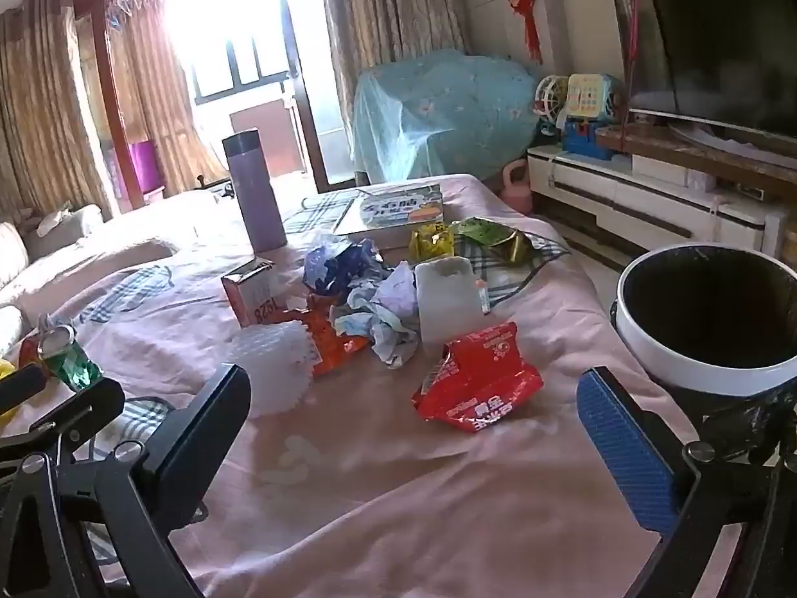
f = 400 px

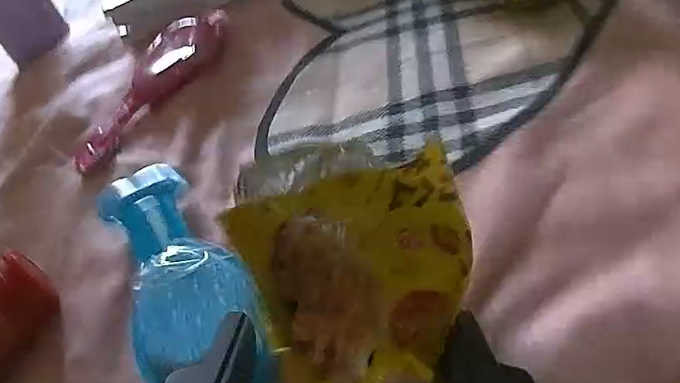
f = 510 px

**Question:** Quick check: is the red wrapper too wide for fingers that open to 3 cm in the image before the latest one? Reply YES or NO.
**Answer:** YES.

